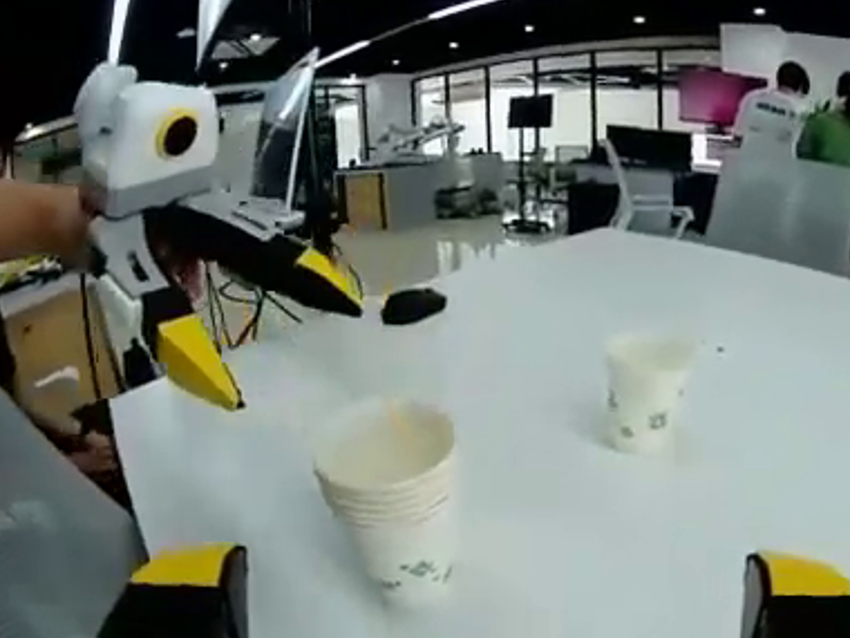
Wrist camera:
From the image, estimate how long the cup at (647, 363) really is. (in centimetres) 9.5
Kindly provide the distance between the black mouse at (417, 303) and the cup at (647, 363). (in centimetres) 39.3
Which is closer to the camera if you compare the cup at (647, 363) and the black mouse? cup
